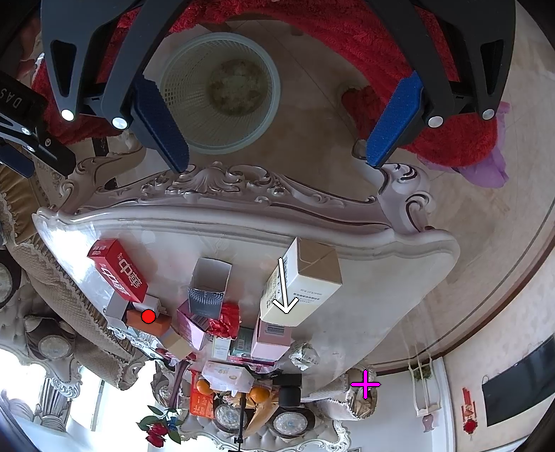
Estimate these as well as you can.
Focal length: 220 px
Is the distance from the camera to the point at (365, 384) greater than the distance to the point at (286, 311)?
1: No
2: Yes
2
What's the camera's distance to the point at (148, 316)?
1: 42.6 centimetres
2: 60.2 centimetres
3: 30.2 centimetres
3
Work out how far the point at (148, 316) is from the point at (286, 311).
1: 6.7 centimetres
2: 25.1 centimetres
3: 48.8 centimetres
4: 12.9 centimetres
2
